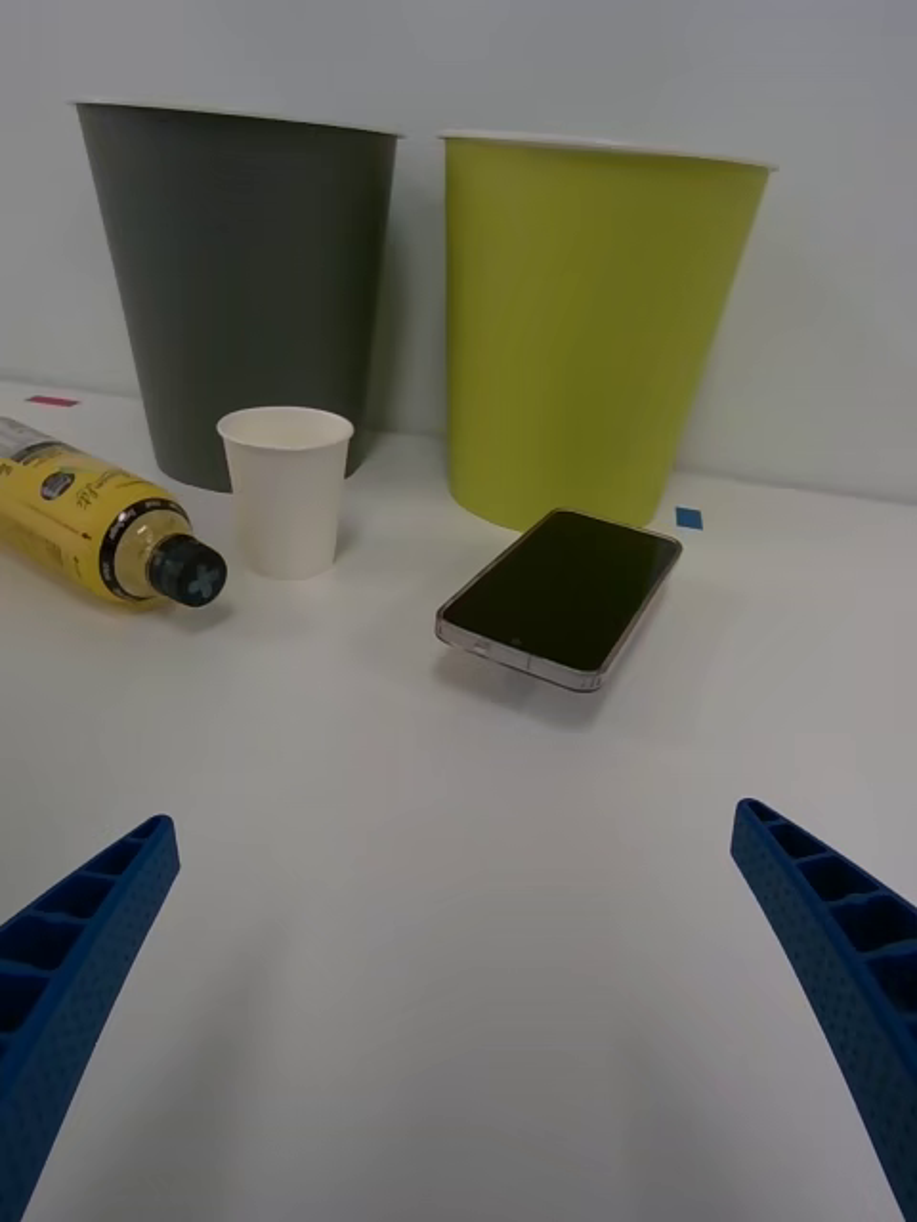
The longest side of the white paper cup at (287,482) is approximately 10 centimetres.
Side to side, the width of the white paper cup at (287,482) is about 6 centimetres.
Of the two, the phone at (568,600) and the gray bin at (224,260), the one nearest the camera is the phone.
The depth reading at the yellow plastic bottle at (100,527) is 36 centimetres.
